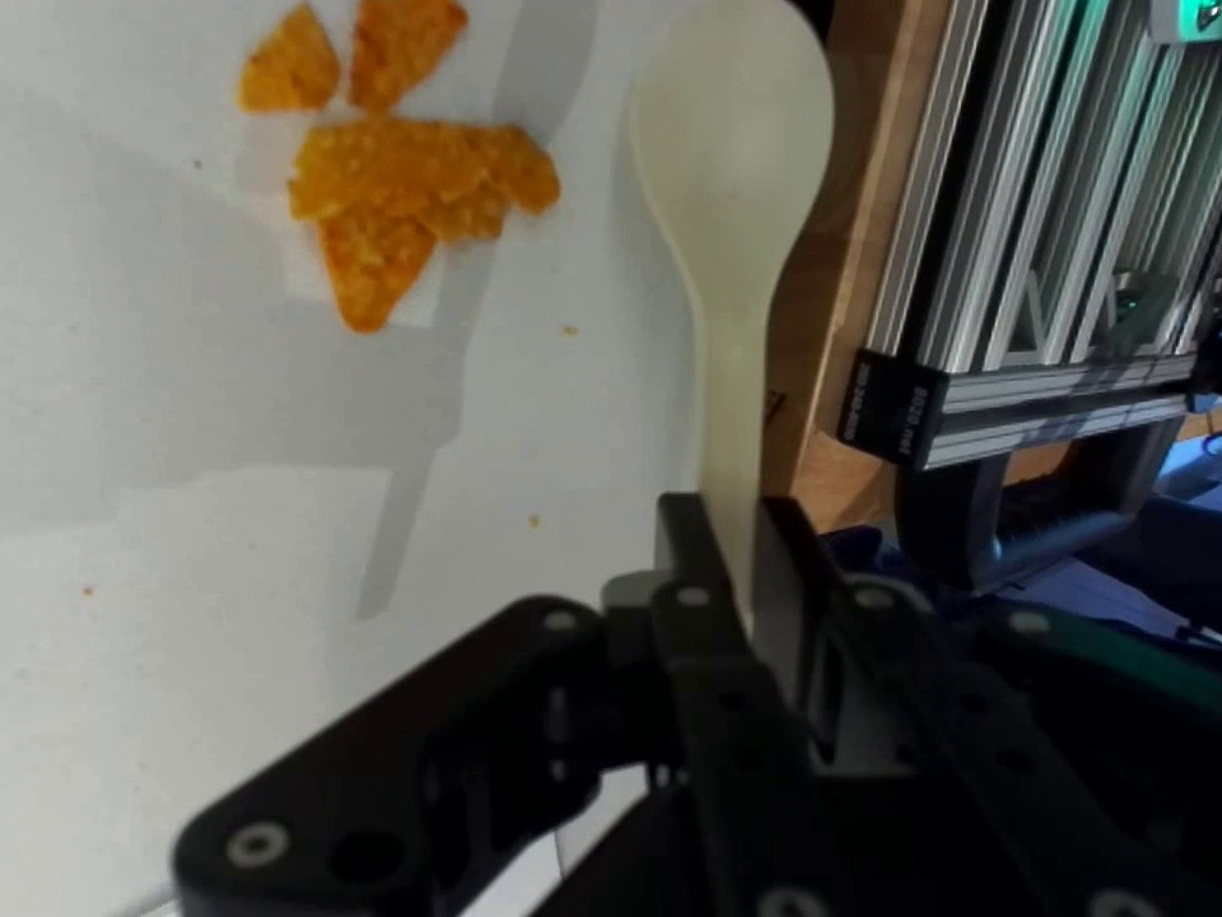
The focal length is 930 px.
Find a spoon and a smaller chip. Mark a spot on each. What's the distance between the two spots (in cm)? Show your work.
Spoon: pixel (732, 103), depth ~ 17.3 cm
Smaller chip: pixel (376, 246), depth ~ 16.6 cm
Gap in the image plane ~ 7.0 cm
Depth gap = 17.3 - 16.6 = 0.7 cm
Straight-line distance = sqrt(gap in the image plane**2 + depth gap**2) = sqrt(7.0**2 + 0.7**2) = 7.0 cm
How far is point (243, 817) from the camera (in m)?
0.087
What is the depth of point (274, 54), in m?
0.145
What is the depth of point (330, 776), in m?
0.092
